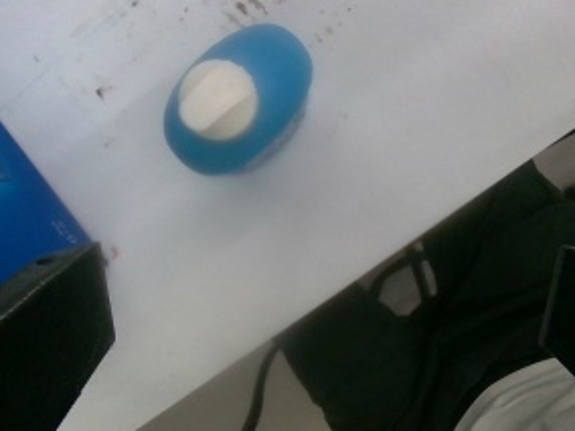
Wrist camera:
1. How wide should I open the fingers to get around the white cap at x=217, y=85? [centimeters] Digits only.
3.2
